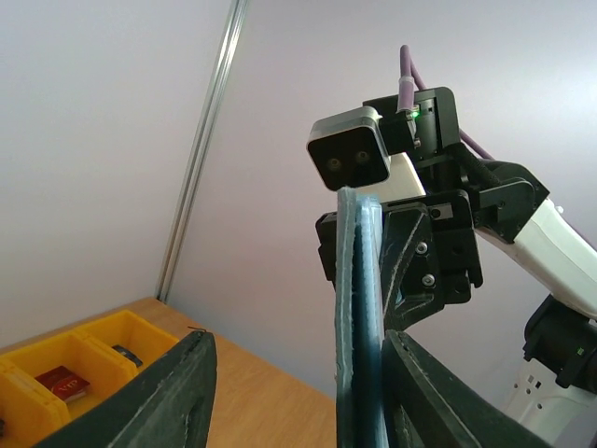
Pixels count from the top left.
> Am I right that the point at [380, 353] is closer to the camera than the point at [405, 298], or not? Return a boolean.
True
> Work out how far the point at [207, 145] is from the camera's viewpoint.
Around 92.4 centimetres
> With the point at [379, 22] as zero, what's the depth of the point at [241, 82]?
Around 12.4 centimetres
> How far back from the lens is the point at [342, 339]?
Around 9.4 centimetres
